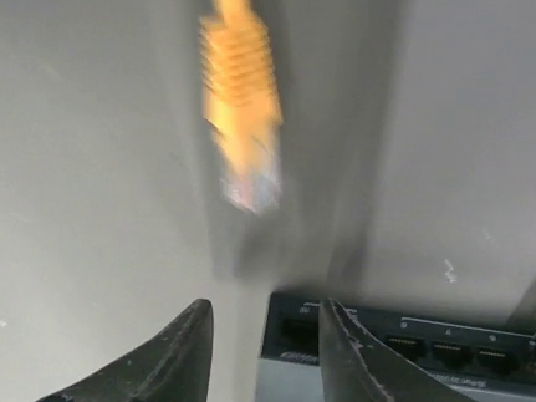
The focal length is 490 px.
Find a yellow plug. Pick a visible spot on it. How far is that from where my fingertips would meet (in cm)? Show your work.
Where the fingertips would meet: at (264, 308), depth ~ 14.9 cm
Yellow plug: at (243, 106), depth ~ 11.3 cm
Forward = object depth - fingertip depth = 11.3 - 14.9 = -3.6 cm
Right of the fingertips ~ -0.4 cm
Down from the fingertips ~ -5.2 cm
Distance = sqrt(forward**2 + right**2 + down**2) = sqrt((-3.6)**2 + (-0.4)**2 + (-5.2)**2) = 6.3 cm
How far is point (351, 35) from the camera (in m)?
0.11
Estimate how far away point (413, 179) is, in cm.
12.9
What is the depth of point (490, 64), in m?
0.11
